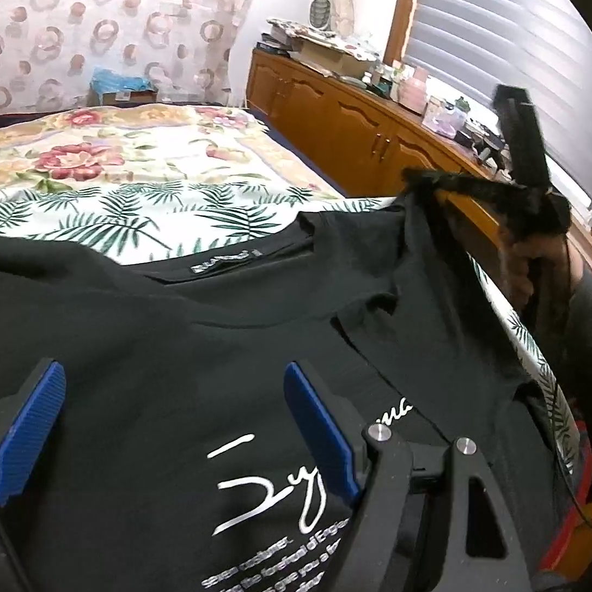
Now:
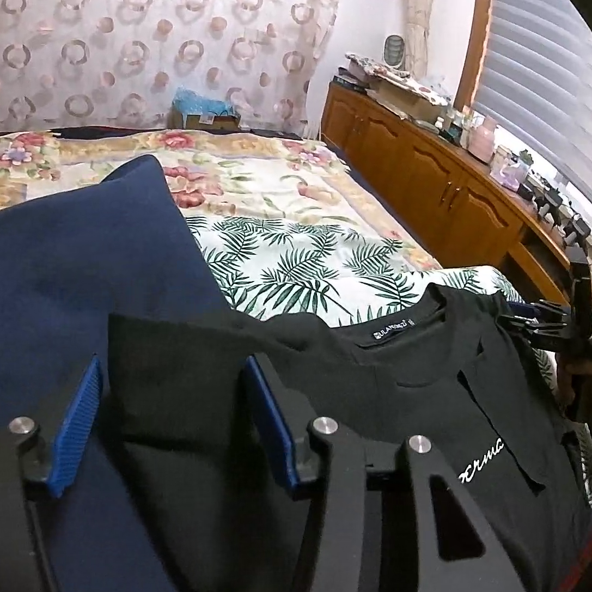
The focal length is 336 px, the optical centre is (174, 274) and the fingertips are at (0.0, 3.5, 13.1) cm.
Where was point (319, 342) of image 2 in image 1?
[78, 273]
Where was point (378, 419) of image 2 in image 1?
[148, 368]
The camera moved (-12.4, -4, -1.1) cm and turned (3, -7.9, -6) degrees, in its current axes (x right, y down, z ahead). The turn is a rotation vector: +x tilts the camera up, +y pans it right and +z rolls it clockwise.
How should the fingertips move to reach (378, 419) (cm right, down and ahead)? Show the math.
Match in image 1: (148, 368)
Lens distortion: too large to triangulate
Estimated depth ≈ 16.7 cm
Right of the camera ≈ 12.8 cm
Down from the camera ≈ 9.1 cm
Offset = (right, down, depth) − fingertips = (12.8, 9.1, 16.7) − (0.0, 3.5, 13.1) = (12.8, 5.6, 3.6) cm
Between the fingers? no
